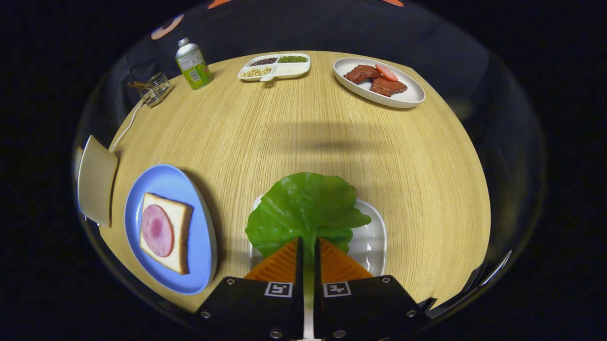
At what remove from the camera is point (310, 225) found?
13.8cm

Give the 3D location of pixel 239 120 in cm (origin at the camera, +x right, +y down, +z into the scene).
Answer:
(-10.0, -9.0, 22.8)

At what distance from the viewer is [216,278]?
0.421ft

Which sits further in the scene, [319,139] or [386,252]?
[319,139]

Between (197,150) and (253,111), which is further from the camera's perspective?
(253,111)

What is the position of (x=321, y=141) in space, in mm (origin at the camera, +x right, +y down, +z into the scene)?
(23, -42, 204)

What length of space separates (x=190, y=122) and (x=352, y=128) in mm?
283

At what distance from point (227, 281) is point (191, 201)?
13.6 centimetres

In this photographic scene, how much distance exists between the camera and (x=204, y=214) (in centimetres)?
13.7

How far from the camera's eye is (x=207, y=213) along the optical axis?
0.146 meters

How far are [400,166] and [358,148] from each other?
0.062 meters

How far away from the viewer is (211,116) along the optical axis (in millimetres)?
238

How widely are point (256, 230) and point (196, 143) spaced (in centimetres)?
18.2

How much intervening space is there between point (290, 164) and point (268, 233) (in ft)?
0.310

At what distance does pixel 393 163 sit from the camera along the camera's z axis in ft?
0.613

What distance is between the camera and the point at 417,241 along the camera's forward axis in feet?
0.456

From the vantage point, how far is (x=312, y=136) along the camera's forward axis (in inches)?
8.23

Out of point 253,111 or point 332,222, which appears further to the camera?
point 253,111

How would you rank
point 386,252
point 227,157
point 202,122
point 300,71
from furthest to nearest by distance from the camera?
point 300,71, point 202,122, point 227,157, point 386,252

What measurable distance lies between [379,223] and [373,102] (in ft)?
0.720

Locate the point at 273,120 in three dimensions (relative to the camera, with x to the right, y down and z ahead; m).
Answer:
(-0.044, -0.084, 0.224)

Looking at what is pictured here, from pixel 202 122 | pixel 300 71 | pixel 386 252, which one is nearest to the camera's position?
pixel 386 252

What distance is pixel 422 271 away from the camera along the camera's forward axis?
0.119m
